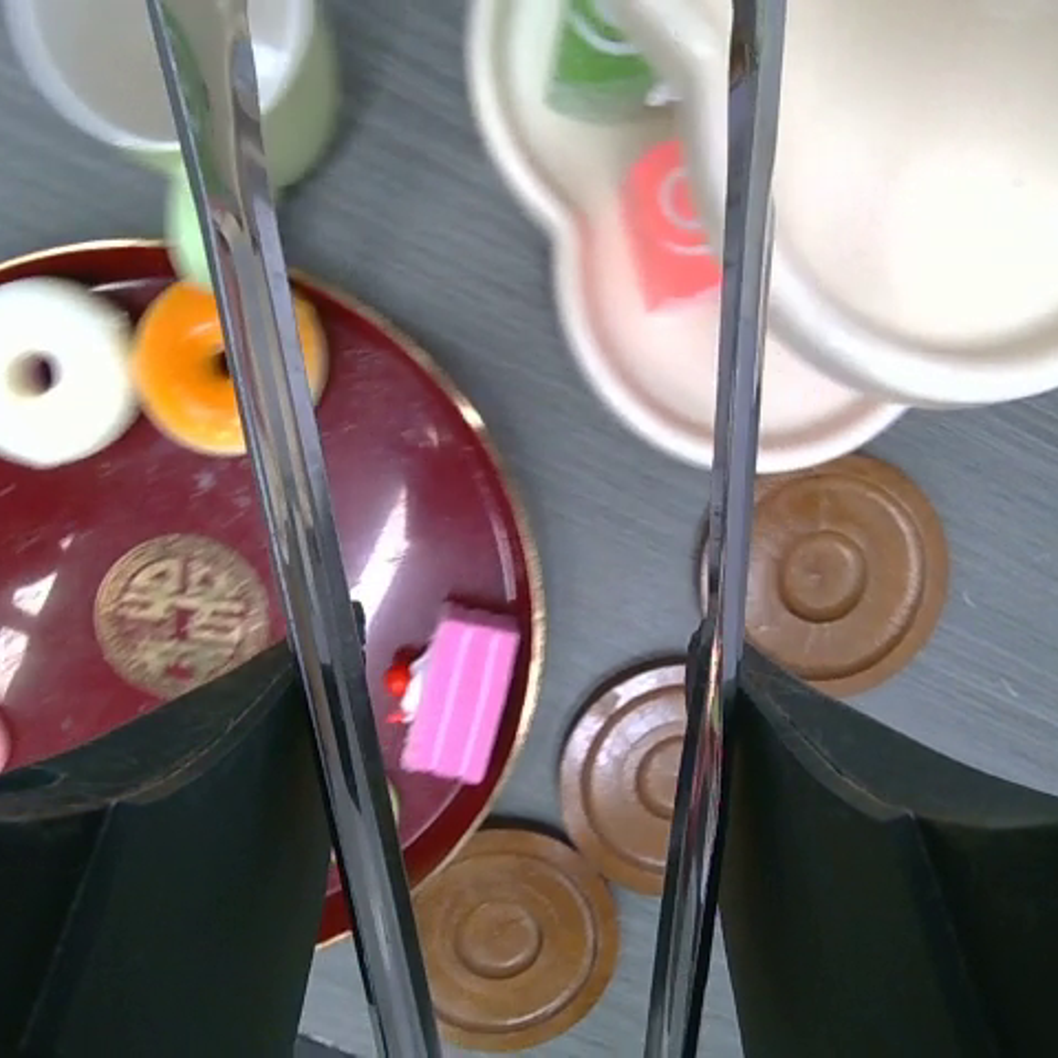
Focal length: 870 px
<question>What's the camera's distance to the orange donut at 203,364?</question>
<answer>approx. 32.2 centimetres</answer>
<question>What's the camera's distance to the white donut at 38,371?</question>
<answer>approx. 32.6 centimetres</answer>
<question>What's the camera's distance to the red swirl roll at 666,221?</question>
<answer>approx. 32.0 centimetres</answer>
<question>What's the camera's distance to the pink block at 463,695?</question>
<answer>approx. 34.8 centimetres</answer>
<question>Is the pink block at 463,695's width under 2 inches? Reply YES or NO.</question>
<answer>YES</answer>
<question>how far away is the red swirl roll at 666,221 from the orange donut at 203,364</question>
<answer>approx. 18.1 centimetres</answer>
